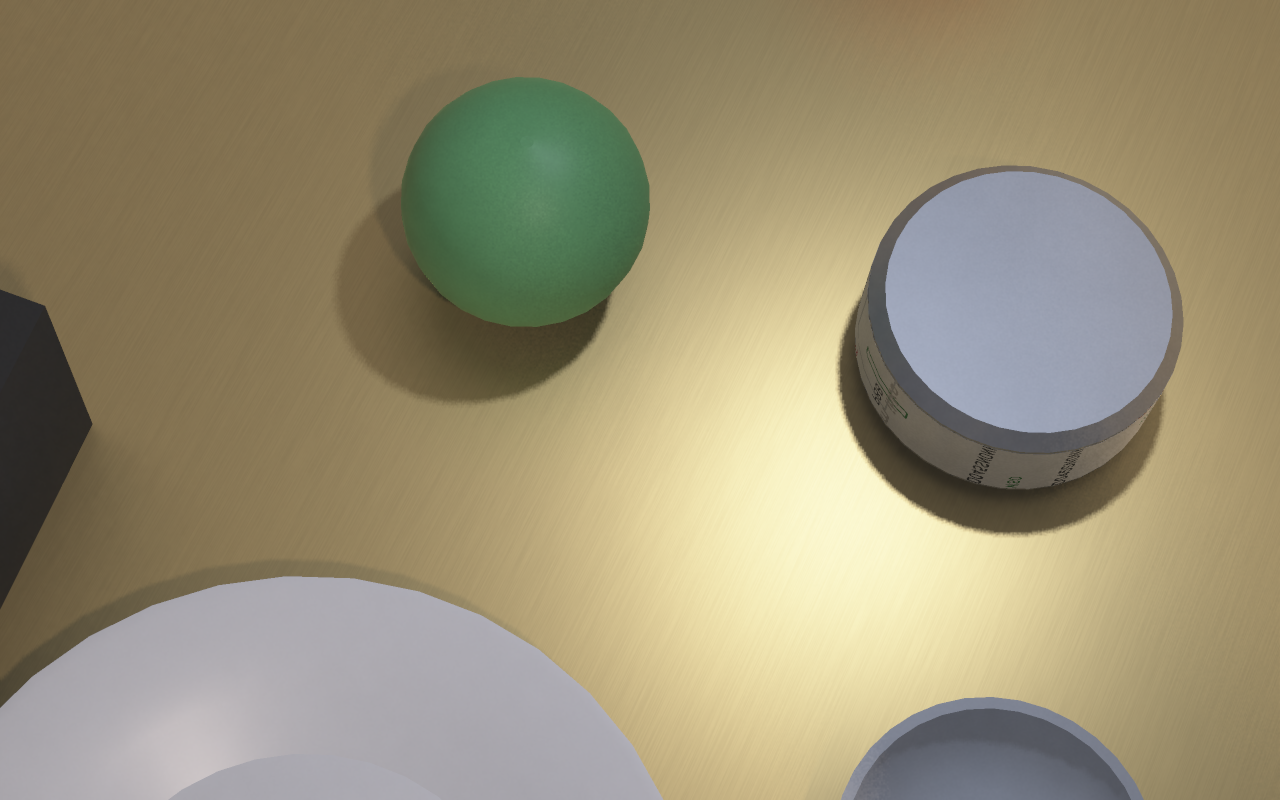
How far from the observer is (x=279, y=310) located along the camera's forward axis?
2.217ft

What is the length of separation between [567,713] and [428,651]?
1.54 inches

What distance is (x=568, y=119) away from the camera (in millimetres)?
631

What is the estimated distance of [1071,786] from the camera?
2.053 ft

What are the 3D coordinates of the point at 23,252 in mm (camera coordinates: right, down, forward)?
(-171, -41, 679)

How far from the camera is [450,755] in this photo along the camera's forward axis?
0.621m

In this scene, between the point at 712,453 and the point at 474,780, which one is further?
the point at 712,453

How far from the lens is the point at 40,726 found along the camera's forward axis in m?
0.610

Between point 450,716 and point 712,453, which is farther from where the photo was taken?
point 712,453

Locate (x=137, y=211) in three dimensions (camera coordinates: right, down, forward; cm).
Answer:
(-14.1, -5.3, 68.5)

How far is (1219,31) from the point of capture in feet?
2.387

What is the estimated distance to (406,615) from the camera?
62.4 centimetres

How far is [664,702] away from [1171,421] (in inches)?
6.43

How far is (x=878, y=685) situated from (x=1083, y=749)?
56mm

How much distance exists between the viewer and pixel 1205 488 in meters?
0.670

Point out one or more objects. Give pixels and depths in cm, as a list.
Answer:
- can [1017, 327]: 64.7 cm

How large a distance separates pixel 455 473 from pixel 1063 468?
163 mm
